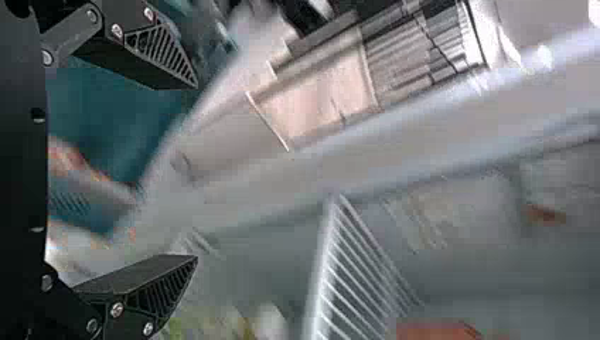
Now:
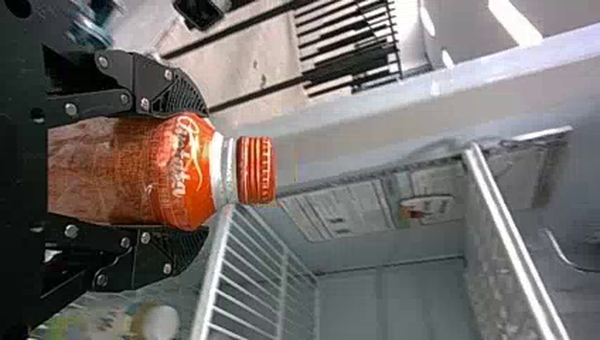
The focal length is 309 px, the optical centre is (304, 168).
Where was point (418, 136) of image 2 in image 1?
[548, 112]
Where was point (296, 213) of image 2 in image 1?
[401, 216]
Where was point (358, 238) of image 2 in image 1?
[471, 249]
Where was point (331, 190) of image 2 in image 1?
[441, 188]
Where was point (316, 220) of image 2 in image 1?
[423, 224]
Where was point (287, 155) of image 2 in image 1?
[395, 146]
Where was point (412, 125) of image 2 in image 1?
[540, 99]
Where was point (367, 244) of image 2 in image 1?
[482, 256]
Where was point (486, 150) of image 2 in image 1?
out of view
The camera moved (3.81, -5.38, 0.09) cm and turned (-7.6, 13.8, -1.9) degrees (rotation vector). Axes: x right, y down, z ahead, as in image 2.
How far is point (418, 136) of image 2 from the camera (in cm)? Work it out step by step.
Match in image 1: (548, 112)
Lens distortion: small
With the camera's turn undone = (548, 112) rotated by (7.6, -13.8, 1.9) degrees = (452, 86)
Shift in y = 86 - 136 = -50 px
Pixels from centre = 86 - 168 = -82 px
Depth = (focal length · move down - pixels from centre · move ahead) / shift = (309 · (-5.38) - (-82) · 0.09) / (-50) = (-1662.42 - (-7.38)) / (-50) = -1655.04 / (-50) = 33.1 cm
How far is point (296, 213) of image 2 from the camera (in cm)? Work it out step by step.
Match in image 1: (401, 216)
Lens distortion: small
With the camera's turn undone = (401, 216) rotated by (7.6, -13.8, 1.9) degrees = (322, 175)
Shift in y = 175 - 213 = -38 px
Pixels from centre = 175 - 168 = 7 px
Depth = (focal length · move down - pixels from centre · move ahead) / shift = (309 · (-5.38) - 7 · 0.09) / (-38) = (-1662.42 - 0.63) / (-38) = -1663.05 / (-38) = 43.8 cm
